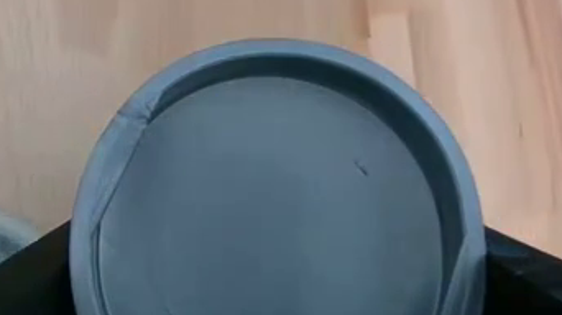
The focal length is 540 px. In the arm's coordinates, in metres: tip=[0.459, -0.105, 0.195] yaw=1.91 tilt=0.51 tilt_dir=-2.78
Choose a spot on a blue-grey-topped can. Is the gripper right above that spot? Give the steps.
Blue-grey-topped can: at (278, 251)
Where the gripper would land: (271, 224)
Offset right in the image ≈ 0.001 m
Offset up in the image ≈ -0.005 m
Image right, in the arm's axes = (cos(yaw), sin(yaw)) = (cos(1.91), sin(1.91)) = (-0.333, 0.943)
Image up, in the arm's axes = (-sin(yaw), cos(yaw)) = (-0.943, -0.333)
Move = offset right × image right + offset up × image up = 0.001 × (-0.333, 0.943) + (-0.005) × (-0.943, -0.333) = (0.004, 0.003) m
New position = tip + move = (0.459, -0.105) + (0.004, 0.003) = (0.463, -0.102) m
Length of the move = √(0.004² + 0.003²) = 0.005 m
Lined up (within 0.02 m)? 0.005 < 0.02, so yes
